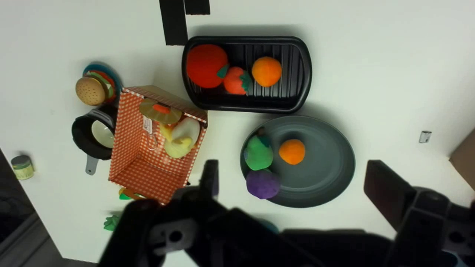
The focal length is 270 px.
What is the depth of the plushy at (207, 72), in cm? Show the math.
Real size ≈ 8.1 cm
Edges: (207, 44), (207, 88)
Size in the image = 88 - 44 = 44 px
Depth = focal length * real size / size in the image = 270 * 8.1 / 44 = 49.7 cm
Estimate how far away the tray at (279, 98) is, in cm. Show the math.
Real size ≈ 15.0 cm
Edges: (246, 111), (247, 36)
Size in the image = sqrt((247 - 246)^2 + (111 - 36)^2) = 75 px
Depth = focal length * real size / size in the image = 270 * 15.0 / 75 = 54.0 cm
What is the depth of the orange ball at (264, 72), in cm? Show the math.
Real size ≈ 5.5 cm
Edges: (256, 81), (277, 60)
Size in the image = sqrt((277 - 256)^2 + (81 - 60)^2) = 30 px
Depth = focal length * real size / size in the image = 270 * 5.5 / 30 = 49.5 cm
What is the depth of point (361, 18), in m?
0.482
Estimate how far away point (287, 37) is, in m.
0.497
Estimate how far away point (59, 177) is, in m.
0.850
